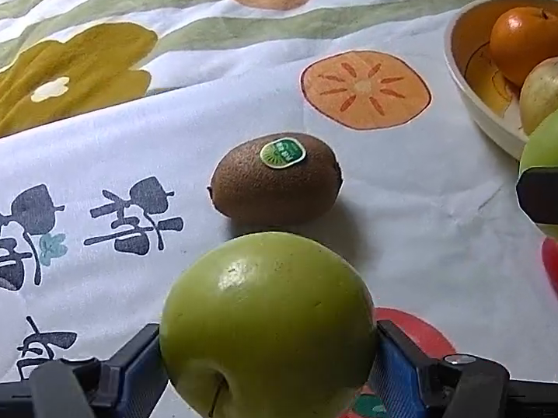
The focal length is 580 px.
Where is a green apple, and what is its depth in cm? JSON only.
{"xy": [268, 337], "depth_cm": 11.6}
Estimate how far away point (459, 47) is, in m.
0.359
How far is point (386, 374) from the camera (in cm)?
12.1
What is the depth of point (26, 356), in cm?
24.8
